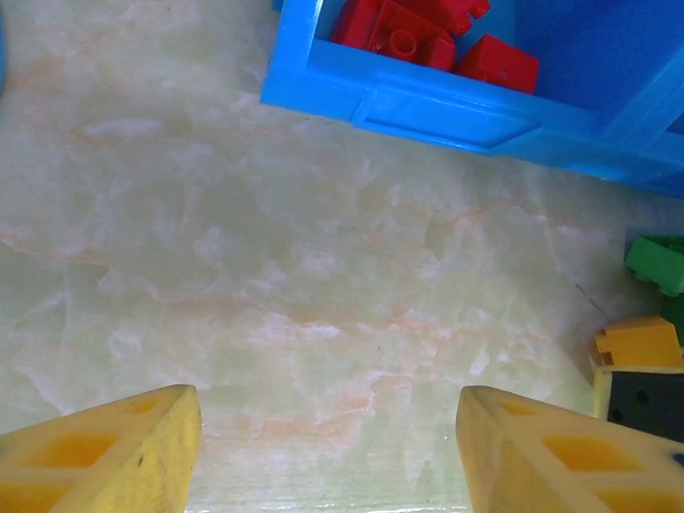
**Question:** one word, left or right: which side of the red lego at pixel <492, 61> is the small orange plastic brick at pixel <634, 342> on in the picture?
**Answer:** Right.

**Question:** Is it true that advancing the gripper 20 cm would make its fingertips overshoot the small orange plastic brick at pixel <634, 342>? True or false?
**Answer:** True.

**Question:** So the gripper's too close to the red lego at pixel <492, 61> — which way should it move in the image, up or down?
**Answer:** Down.

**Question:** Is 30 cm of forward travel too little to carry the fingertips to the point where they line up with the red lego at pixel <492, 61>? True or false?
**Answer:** False.

